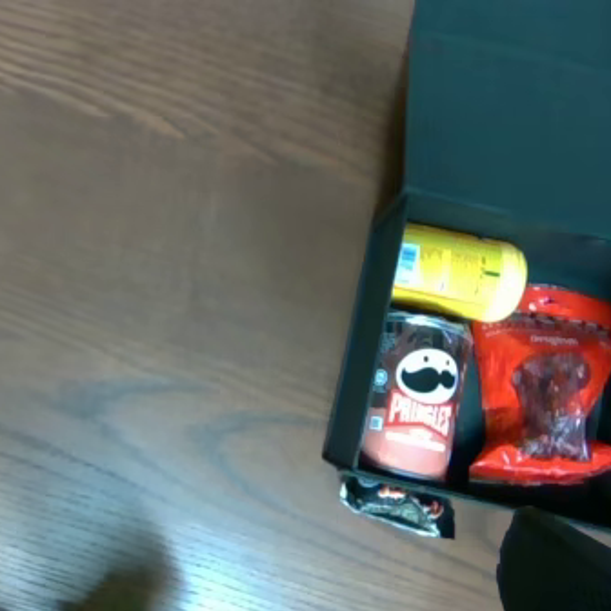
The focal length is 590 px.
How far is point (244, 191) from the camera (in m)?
0.456
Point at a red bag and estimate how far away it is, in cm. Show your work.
Location: (550, 351)
Edges: (554, 288), (554, 482)
Apparent size = 482 - 288 = 194 px
True size ≈ 14.0 cm
Distance = focal length * true size / apparent size = 590 * 14.0 / 194 = 42.6 cm
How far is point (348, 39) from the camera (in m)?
0.470
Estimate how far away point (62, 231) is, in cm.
45.2
